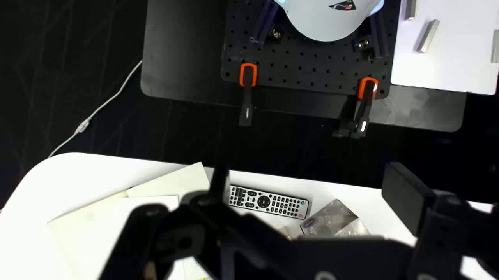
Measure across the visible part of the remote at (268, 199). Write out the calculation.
Real size: about 4.9 cm
Edge pixels: (266, 212), (270, 192)
Size in the image = sqrt((270 - 266)^2 + (212 - 192)^2) = 20 px
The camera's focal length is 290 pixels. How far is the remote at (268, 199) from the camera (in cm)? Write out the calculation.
Distance = focal length * real size / size in the image = 290 * 4.9 / 20 = 71.0 cm
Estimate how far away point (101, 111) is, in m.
1.42
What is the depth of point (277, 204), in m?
0.67
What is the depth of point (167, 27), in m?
0.52
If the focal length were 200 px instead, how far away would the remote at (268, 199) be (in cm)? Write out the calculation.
Distance = focal length * real size / size in the image = 200 * 4.9 / 20 = 49.0 cm
